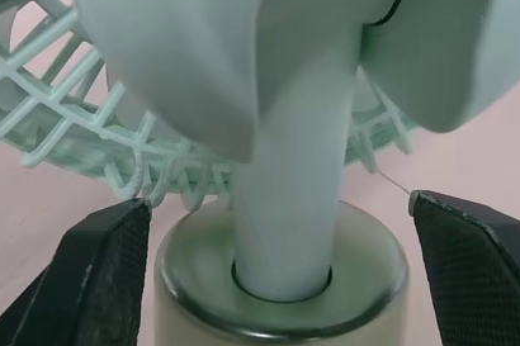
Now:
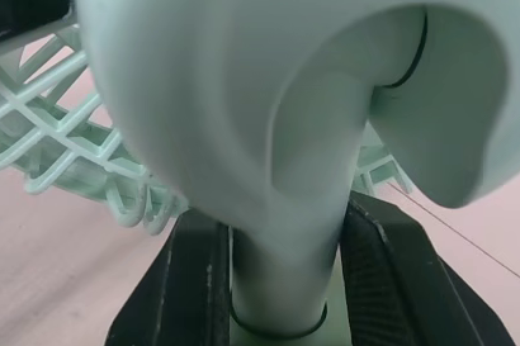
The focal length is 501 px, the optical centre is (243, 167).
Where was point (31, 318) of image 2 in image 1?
hidden
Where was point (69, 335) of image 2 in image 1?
hidden
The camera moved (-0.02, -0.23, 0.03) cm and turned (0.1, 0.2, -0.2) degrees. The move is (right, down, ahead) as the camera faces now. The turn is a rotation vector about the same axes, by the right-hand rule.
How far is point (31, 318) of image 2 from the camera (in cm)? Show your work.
Match in image 1: hidden, so can't triangulate
Depth ≈ 22.6 cm
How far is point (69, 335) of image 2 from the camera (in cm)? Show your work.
Match in image 1: hidden, so can't triangulate
Depth ≈ 21.9 cm
